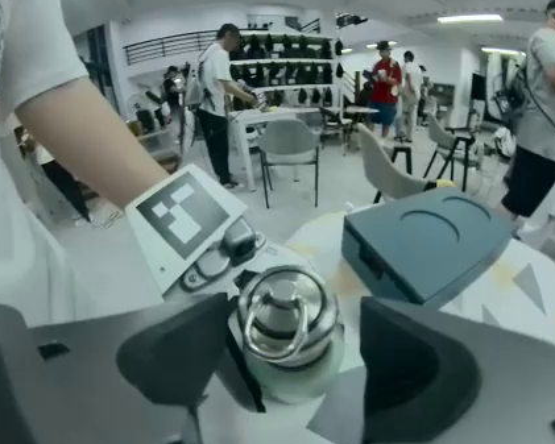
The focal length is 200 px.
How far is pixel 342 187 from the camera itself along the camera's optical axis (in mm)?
2023

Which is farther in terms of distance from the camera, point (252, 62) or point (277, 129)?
point (252, 62)

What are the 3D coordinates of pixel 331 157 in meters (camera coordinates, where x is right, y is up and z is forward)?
(0.787, 0.937, 2.703)

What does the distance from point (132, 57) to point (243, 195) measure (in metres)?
5.85

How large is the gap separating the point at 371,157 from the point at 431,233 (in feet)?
2.33

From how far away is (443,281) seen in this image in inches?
6.23

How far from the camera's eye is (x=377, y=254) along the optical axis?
0.674ft

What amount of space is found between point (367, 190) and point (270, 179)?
3.562ft

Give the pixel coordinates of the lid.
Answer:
(286, 326)

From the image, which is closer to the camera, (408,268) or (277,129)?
(408,268)

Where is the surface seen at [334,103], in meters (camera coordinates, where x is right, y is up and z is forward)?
(0.998, 2.112, 3.049)

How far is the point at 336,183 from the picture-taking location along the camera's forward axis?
2099 millimetres

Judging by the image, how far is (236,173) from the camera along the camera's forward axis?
2497 mm

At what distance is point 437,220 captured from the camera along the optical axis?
0.761 ft

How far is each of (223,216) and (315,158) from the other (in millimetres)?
1491

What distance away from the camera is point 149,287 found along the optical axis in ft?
4.03

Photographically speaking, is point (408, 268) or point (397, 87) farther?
point (397, 87)

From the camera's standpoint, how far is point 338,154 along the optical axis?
9.067 feet
